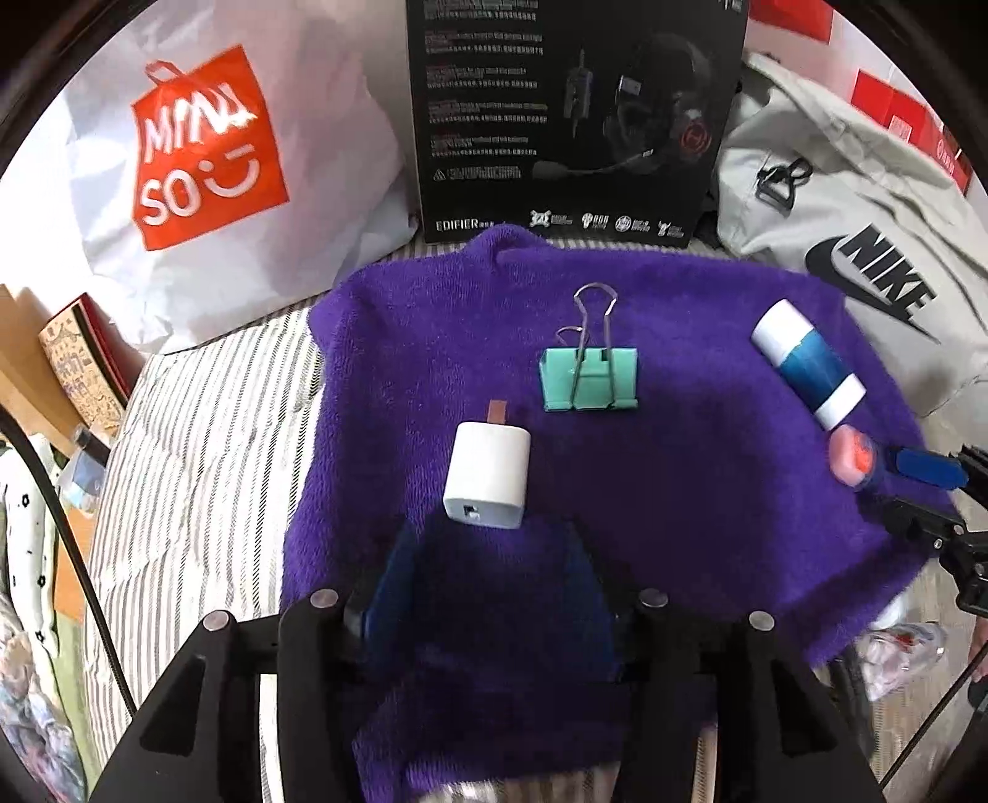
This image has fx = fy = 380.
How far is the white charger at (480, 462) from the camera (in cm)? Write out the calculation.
Real size ≈ 2.5 cm
Opposite edges: (451, 459), (527, 467)
Size in the image = sqrt((527 - 451)^2 + (467 - 459)^2) = 76 px
Depth = focal length * real size / size in the image = 380 * 2.5 / 76 = 12.5 cm
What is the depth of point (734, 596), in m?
0.12
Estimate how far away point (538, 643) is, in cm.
11.5
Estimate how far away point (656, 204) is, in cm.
22.1
